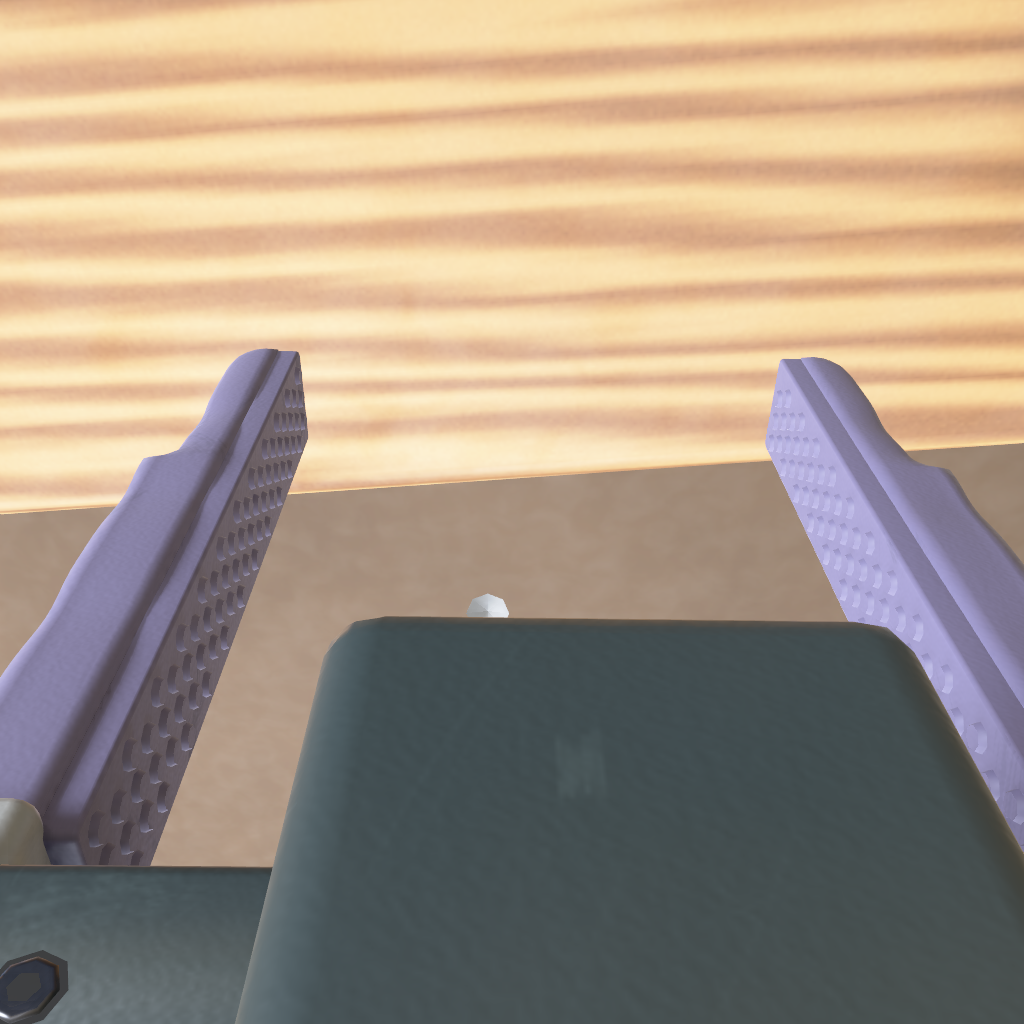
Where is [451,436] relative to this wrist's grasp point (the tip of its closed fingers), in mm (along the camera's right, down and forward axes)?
(-29, -11, 220)

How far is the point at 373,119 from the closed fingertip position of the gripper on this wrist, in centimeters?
19.5

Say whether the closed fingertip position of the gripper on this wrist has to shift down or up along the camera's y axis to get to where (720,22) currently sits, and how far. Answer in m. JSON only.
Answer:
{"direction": "up", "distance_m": 0.133}

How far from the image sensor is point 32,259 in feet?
1.148

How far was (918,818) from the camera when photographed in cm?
4.0

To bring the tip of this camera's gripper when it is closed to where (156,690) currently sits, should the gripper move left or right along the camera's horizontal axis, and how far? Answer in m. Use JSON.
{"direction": "left", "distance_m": 0.040}

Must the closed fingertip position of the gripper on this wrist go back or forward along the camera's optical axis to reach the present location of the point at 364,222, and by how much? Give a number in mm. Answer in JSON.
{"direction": "forward", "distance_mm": 172}

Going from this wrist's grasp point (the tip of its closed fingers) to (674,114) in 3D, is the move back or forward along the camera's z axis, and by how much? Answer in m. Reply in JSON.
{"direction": "forward", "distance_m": 0.150}

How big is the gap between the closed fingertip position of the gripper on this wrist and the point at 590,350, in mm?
203

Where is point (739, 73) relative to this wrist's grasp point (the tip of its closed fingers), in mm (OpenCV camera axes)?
(68, -121, 143)

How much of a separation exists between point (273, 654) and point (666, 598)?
58.0 centimetres

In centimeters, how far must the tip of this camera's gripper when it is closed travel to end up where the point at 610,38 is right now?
19.1

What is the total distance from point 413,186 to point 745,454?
0.545 feet

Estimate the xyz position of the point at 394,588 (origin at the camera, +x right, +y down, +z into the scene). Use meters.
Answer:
(-0.164, 0.107, 1.352)

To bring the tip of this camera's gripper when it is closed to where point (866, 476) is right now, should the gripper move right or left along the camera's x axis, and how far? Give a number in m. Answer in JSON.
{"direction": "right", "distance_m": 0.043}

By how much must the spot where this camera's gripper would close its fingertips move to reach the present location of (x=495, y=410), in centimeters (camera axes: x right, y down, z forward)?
(-1.1, -2.0, 21.3)

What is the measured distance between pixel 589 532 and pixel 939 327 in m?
0.941

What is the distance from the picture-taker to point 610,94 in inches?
12.38

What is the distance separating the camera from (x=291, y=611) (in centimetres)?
138.0

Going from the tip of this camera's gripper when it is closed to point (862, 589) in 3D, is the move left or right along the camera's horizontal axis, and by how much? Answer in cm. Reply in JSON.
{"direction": "right", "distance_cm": 4.1}
